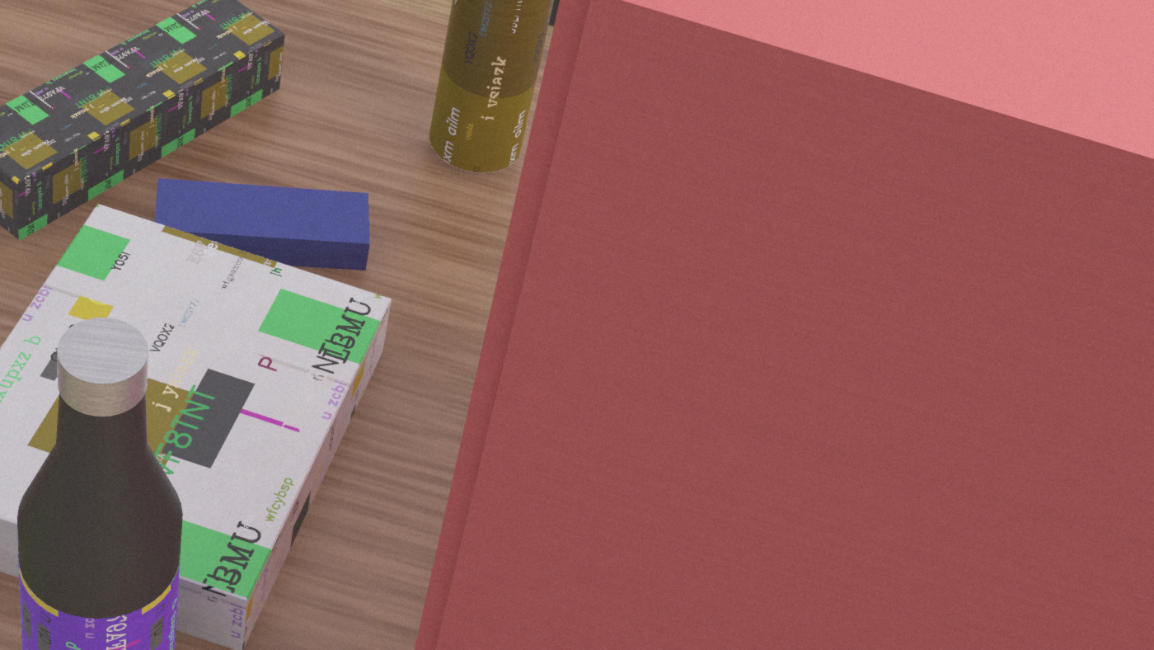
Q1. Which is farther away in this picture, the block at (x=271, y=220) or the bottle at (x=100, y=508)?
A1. block

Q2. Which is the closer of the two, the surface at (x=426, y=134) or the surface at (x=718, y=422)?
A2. surface at (x=718, y=422)

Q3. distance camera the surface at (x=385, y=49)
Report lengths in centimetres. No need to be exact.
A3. 115

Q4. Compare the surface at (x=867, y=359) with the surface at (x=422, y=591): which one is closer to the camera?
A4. surface at (x=867, y=359)

